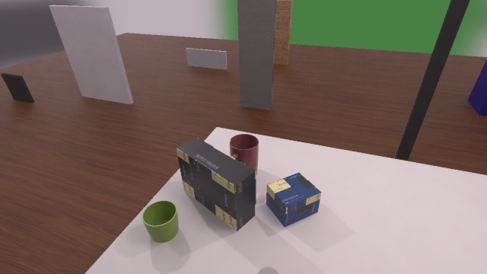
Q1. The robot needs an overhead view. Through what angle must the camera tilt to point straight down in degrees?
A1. 58

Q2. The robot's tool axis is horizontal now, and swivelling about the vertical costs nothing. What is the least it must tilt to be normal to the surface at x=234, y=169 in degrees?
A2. 90

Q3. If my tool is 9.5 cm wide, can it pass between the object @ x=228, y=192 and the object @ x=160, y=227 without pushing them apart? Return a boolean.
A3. False

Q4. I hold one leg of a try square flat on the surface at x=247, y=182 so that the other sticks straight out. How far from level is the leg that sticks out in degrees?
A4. 1

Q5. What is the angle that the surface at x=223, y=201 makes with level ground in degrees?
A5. 90

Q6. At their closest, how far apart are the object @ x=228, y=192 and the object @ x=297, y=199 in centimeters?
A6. 3.5

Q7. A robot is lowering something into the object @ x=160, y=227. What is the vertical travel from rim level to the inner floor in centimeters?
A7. 5.1

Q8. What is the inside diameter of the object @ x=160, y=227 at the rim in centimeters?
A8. 6.1

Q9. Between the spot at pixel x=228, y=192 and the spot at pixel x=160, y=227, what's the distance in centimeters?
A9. 13.7

